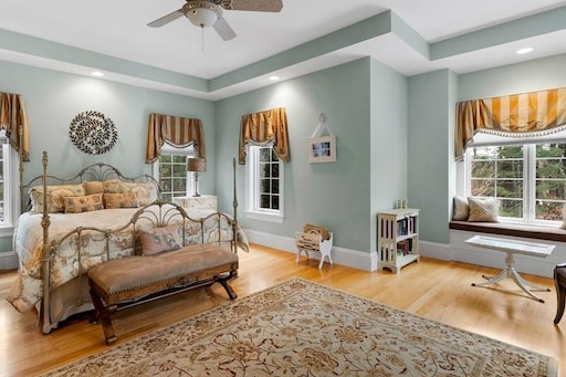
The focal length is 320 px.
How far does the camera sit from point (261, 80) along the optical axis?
5000 mm

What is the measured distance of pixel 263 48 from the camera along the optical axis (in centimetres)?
431

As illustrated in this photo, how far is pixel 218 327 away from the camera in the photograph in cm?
266

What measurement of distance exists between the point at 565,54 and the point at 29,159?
23.4ft

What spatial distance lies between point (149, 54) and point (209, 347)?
400 centimetres

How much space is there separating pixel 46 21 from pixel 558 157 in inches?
256

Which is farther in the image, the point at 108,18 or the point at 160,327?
the point at 108,18

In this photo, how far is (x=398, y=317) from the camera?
2.93m

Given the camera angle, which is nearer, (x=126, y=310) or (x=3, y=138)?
(x=126, y=310)

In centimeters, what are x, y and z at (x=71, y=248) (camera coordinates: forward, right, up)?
(264, -184, -51)

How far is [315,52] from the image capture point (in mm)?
4070

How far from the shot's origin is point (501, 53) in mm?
4041

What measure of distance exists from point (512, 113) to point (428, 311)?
3.08 meters

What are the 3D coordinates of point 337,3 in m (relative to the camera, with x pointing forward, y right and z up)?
(3.21, 0.56, 1.93)

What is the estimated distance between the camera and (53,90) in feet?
14.0

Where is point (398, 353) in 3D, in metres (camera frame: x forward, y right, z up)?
(2.39, 0.81, -1.17)

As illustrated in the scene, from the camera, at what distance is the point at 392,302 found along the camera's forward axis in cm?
329

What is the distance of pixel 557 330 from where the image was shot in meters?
2.80

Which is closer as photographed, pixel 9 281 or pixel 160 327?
pixel 160 327

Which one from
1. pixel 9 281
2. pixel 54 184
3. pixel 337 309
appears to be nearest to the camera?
pixel 337 309

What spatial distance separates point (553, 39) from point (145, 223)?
4930 mm

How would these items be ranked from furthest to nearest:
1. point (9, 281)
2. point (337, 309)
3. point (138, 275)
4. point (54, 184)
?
point (54, 184) > point (9, 281) > point (337, 309) > point (138, 275)

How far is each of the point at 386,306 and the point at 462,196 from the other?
2737 millimetres
